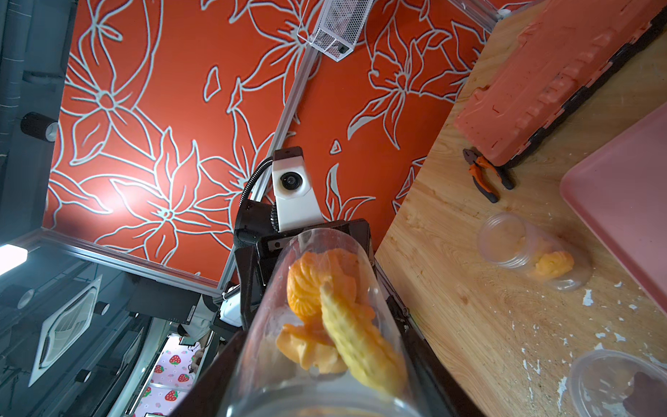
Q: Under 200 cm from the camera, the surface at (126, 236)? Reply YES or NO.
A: YES.
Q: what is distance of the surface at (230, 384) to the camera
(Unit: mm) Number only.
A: 71
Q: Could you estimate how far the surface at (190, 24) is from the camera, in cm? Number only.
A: 56.9
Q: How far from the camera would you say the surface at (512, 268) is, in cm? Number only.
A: 30.5
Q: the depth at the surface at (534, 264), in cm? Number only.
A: 31.1
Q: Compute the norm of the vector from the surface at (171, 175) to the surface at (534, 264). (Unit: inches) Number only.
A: 31.5
